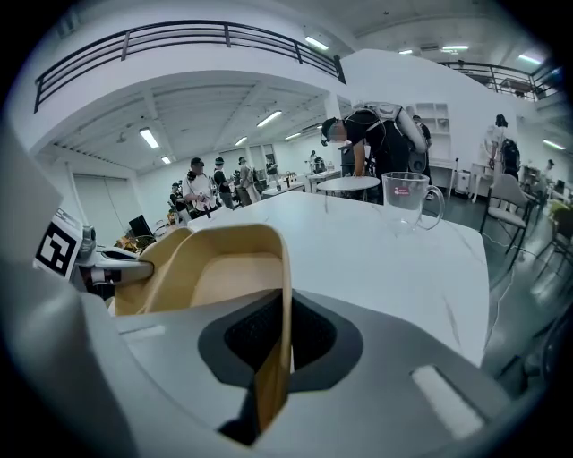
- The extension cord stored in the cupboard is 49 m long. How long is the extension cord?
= The extension cord is 49 m long.
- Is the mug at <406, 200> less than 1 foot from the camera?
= yes
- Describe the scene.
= A wide-angle view shows a gripper holding a tan, tray-like item beside a white table with a clear glass cup on it. Behind it is a large, white-walled indoor space where several people are standing or working. A railed upper level runs along the walls above.
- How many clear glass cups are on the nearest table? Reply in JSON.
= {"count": 1}
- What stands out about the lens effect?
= Strong fisheye distortion with dark corners
